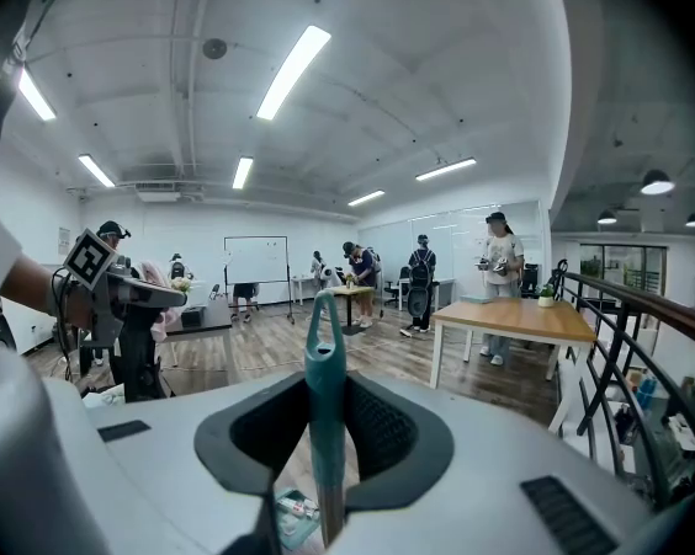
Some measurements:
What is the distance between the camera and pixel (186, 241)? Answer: Estimated at 3.58 meters.
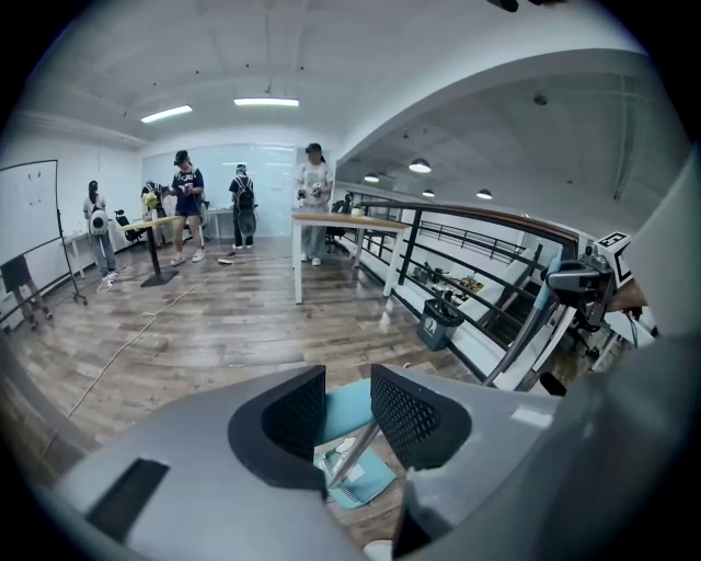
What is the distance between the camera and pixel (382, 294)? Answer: Estimated at 1.79 meters.
